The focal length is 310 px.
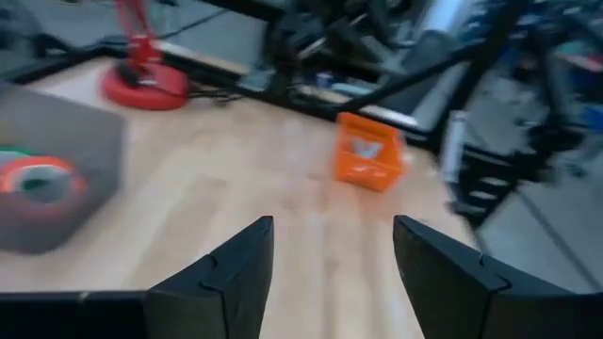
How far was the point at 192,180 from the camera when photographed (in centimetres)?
39.9

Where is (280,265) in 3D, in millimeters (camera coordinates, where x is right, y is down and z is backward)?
(-26, 100, -331)

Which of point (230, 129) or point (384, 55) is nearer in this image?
point (384, 55)

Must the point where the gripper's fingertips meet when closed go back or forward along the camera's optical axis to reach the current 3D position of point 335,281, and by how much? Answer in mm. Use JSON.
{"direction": "forward", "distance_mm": 224}

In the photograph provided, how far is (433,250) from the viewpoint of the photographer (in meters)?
0.08

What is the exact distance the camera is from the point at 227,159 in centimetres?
45.6

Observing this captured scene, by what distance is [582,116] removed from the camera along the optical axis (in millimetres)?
612

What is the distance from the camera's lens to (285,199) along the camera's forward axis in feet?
1.38

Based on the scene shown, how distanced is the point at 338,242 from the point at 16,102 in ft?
1.29

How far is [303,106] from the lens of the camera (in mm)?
647

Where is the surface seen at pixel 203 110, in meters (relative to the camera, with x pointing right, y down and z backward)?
(-0.181, -0.112, -0.553)

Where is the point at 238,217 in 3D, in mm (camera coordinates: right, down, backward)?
(-79, 55, -369)

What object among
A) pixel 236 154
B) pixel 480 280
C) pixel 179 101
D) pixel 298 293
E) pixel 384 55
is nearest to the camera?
pixel 480 280

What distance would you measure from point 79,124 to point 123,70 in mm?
201

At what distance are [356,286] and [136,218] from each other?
251 millimetres

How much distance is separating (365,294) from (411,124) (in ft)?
1.67

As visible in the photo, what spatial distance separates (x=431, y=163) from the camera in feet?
2.11

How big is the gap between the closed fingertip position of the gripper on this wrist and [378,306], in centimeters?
25.4

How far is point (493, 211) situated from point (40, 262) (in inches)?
32.59

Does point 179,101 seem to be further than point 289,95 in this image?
No

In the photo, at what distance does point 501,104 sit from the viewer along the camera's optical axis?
4271 millimetres

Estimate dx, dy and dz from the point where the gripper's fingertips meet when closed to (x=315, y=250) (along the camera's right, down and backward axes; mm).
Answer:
(3, 74, -251)

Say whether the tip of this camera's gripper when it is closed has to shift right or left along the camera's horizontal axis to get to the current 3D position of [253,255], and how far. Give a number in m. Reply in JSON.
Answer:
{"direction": "left", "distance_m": 0.023}

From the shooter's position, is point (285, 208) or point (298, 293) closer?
point (298, 293)

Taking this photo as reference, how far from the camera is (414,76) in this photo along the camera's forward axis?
59.3 centimetres

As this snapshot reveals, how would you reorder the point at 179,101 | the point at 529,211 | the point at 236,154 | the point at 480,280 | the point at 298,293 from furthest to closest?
the point at 529,211
the point at 179,101
the point at 236,154
the point at 298,293
the point at 480,280

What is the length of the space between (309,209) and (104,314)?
1.261ft
